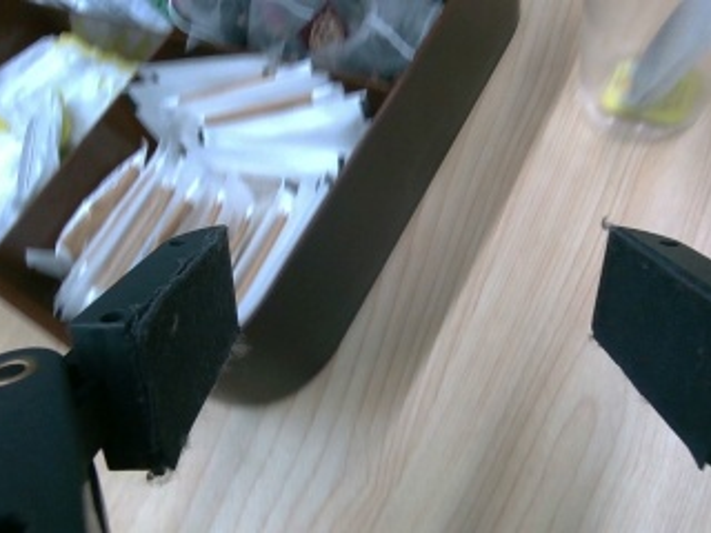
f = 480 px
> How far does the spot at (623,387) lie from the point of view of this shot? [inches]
6.2 in or so.
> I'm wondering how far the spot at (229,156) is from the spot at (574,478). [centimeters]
Best guess: 16.7 cm.
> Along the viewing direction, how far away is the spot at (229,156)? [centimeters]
Maybe 18.7 cm.
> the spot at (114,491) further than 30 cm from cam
nope
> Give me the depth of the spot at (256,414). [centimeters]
Maybe 19.2 cm.
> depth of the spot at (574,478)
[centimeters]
The spot at (574,478) sits about 15.3 cm away.
